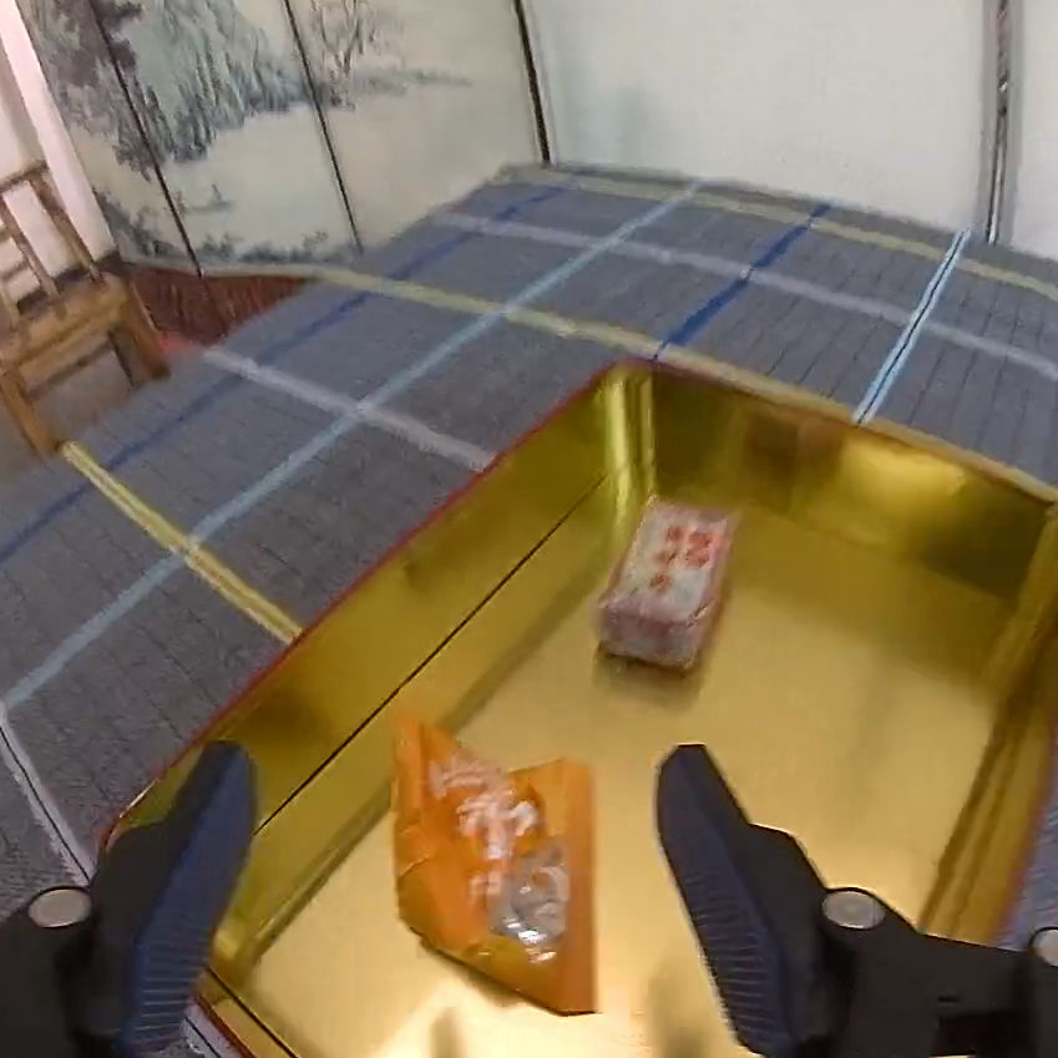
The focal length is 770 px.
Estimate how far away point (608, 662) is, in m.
0.235
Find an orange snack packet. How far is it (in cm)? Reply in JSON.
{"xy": [494, 855], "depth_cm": 16.1}
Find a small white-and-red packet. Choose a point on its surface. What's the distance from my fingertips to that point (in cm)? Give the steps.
Where the fingertips would meet: pixel (458, 766), depth ≈ 12.9 cm
Small white-and-red packet: pixel (659, 602), depth ≈ 21.5 cm
Ahead = object depth − fingertip depth = 21.5 − 12.9 = 8.6 cm
Right of the fingertips ≈ 5.9 cm
Down from the fingertips ≈ -2.3 cm
Total distance = √(ahead² + right² + down²) = √(8.6² + 5.9² + (-2.3)²) = 10.7 cm
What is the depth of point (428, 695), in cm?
23.8
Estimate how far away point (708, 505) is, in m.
0.273
